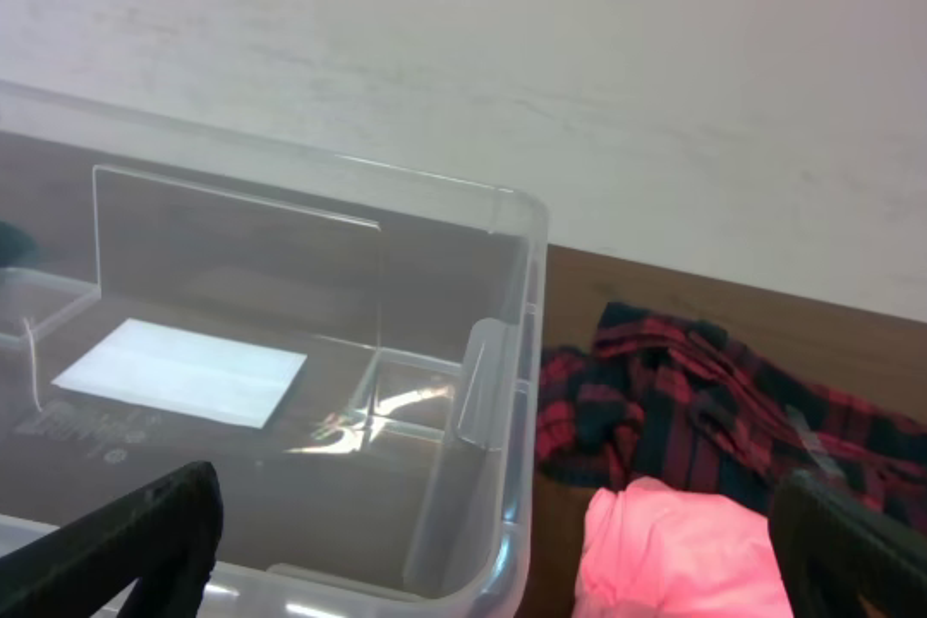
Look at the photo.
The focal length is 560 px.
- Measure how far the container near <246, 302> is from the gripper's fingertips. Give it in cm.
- Approximately 33.4 centimetres
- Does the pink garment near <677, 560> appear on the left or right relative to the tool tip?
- Right
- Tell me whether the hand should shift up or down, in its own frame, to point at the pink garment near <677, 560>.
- Down
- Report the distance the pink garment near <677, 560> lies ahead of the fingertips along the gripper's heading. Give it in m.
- Approximately 0.105 metres
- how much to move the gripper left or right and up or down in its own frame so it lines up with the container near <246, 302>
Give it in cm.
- Left: 17.2 centimetres / down: 8.4 centimetres
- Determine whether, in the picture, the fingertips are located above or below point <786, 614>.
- Above
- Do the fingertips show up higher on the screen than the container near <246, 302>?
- No
